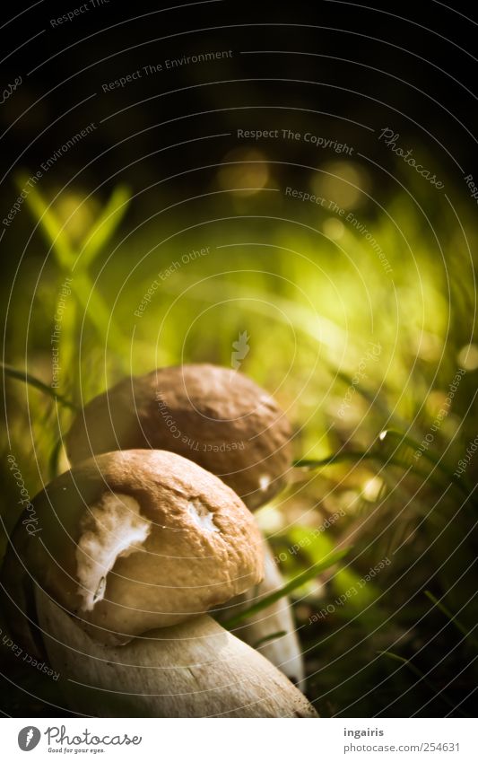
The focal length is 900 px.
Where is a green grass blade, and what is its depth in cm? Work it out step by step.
Location: (286, 588)
Edges: (224, 626), (349, 548)
Apparent size = √((349 − 224)² + (626 − 548)²) = 147 px
Actual size ≈ 4.8 cm
Distance from the camera = focal length × actual size ÷ apparent size = 900 × 4.8 ÷ 147 = 29.4 cm
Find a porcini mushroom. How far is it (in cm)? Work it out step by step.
Location: (213, 442)
Edges: (152, 372), (302, 679)
Apparent size = √((302 − 152)² + (679 − 372)²) = 342 px
Actual size ≈ 12.1 cm
Distance from the camera = focal length × actual size ÷ apparent size = 900 × 12.1 ÷ 342 = 31.8 cm
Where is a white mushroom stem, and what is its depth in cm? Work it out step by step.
Location: (165, 671)
Edges: (47, 650), (313, 709)
Apparent size = √((313 − 47)² + (709 − 650)²) = 272 px
Actual size ≈ 8.2 cm
Distance from the camera = focal length × actual size ÷ apparent size = 900 × 8.2 ÷ 272 = 27.1 cm
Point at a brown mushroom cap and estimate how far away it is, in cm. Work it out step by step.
Location: (141, 543)
Edges: (30, 543), (261, 541)
Apparent size = √((261 − 30)² + (543 − 541)²) = 231 px
Actual size ≈ 6.7 cm
Distance from the camera = focal length × actual size ÷ apparent size = 900 × 6.7 ÷ 231 = 26.1 cm
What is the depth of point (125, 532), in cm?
26.2
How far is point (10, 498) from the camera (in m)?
0.333
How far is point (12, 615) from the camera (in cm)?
28.4
